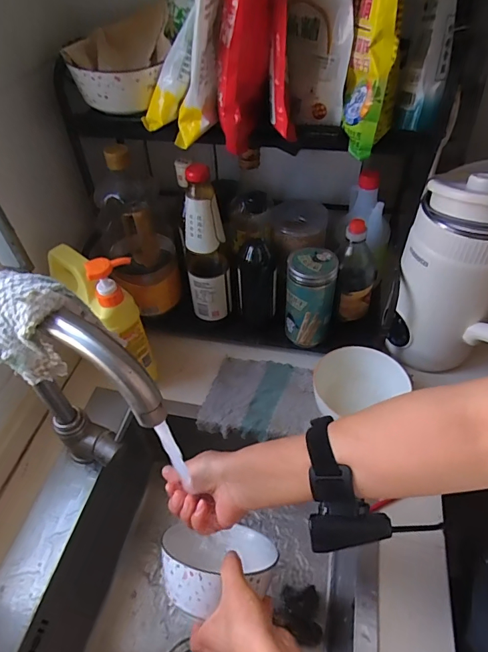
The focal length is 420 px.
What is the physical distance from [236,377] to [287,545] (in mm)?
278

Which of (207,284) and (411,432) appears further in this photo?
(207,284)

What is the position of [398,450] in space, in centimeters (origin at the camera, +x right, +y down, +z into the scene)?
(11.9, 9.6, 32.0)

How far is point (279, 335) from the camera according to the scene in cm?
71.2

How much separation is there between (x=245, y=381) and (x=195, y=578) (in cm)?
31.2

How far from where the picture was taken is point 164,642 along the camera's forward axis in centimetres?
58.9

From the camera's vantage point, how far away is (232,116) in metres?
0.493

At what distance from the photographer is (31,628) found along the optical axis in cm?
48.3

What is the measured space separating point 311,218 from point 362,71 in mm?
216

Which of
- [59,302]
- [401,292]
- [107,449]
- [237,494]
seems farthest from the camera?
[401,292]

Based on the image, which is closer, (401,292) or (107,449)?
(107,449)

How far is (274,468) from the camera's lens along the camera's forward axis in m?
0.379

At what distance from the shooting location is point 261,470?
1.259ft

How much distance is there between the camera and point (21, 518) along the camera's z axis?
0.582 meters

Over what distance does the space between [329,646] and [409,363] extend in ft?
1.400

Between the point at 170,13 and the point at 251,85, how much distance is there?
0.591 ft

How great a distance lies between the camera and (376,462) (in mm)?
328

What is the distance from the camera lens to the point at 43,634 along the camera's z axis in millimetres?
498

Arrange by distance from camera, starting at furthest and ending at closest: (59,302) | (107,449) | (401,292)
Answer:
(401,292)
(107,449)
(59,302)

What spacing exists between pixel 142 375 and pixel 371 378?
1.449 feet

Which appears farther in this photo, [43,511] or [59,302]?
[43,511]

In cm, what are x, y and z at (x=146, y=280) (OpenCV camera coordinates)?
(-15.8, -7.4, 66.9)

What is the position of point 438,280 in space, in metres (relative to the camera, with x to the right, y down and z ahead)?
(0.259, -0.061, 0.553)
